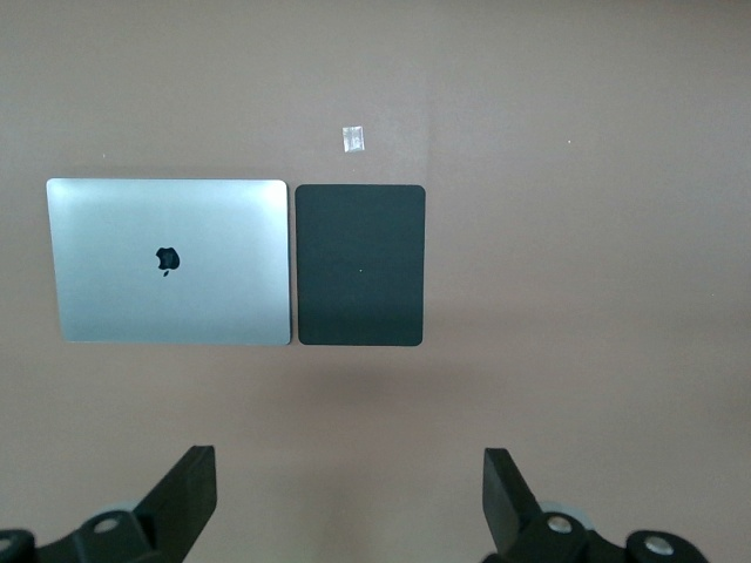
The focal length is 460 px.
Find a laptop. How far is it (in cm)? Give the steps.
Position in the image: (166, 260)
Opposite edges: (54, 261), (288, 261)
Size in pixels = 288 − 54 = 234 px
Physical size ≈ 30.6 cm
Distance from the camera = focal length × physical size ÷ size in pixels = 460 × 30.6 ÷ 234 = 60.2 cm
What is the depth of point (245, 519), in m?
0.647
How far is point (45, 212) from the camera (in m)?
0.579
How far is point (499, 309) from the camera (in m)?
0.592
